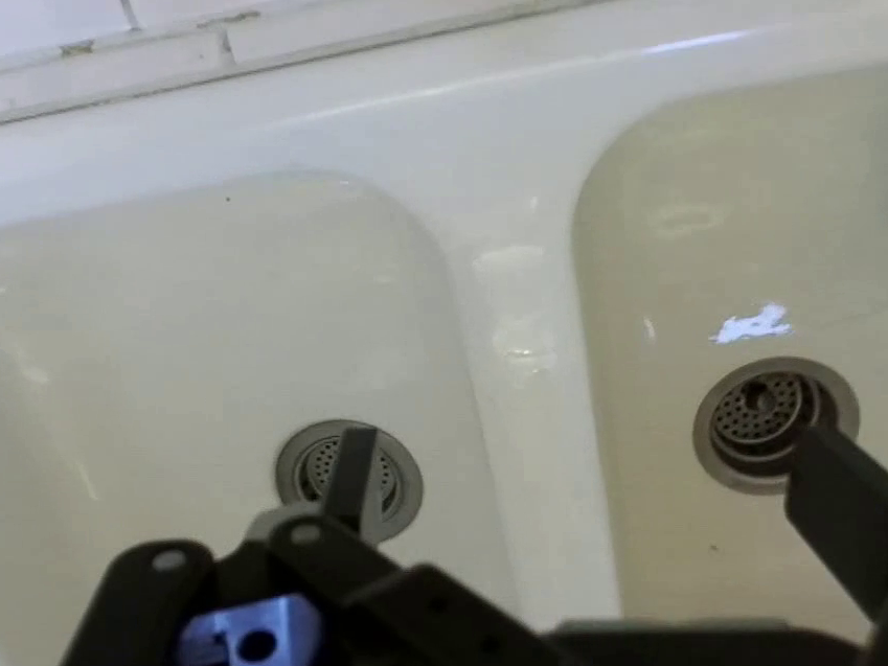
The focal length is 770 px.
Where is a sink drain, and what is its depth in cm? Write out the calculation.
Position in the image: (781, 395)
Edges: (705, 468), (835, 372)
Size in the image = √((835 - 705)² + (468 - 372)²) = 162 px
Real size ≈ 10.9 cm
Depth = focal length · real size / size in the image = 770 · 10.9 / 162 = 51.8 cm
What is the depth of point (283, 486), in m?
0.595
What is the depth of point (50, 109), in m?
0.288
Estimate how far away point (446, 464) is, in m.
0.572
